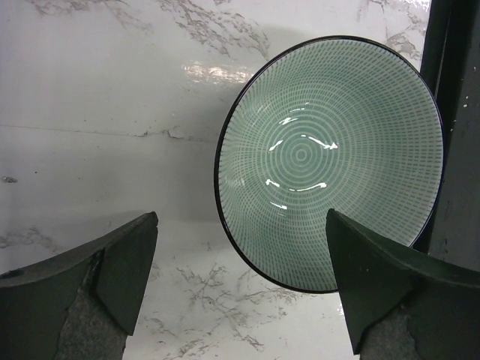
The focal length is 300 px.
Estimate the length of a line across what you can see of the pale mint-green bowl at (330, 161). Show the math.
Physical size ≈ 10.8 cm
Opposite edges: (221, 223), (433, 98)
Apparent size = √((433 - 221)² + (223 - 98)²) = 246 px
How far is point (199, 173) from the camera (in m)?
0.170
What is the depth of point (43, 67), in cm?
14.2
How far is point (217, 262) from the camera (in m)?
0.182
